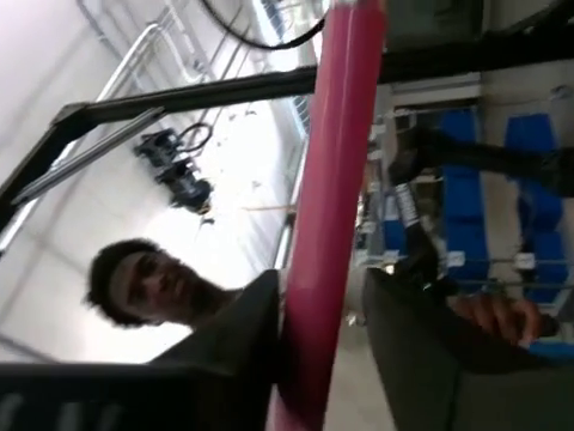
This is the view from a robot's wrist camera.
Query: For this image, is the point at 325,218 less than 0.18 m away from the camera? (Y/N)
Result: Y
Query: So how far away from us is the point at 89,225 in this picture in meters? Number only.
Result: 2.3
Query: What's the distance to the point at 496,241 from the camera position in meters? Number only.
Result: 3.1
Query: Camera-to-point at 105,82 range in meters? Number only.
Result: 2.5
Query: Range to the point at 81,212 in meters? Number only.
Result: 2.3
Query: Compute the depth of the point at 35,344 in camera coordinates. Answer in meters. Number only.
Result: 2.0
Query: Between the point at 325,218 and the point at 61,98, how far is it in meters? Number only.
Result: 2.6
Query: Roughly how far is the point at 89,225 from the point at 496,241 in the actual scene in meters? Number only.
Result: 3.0
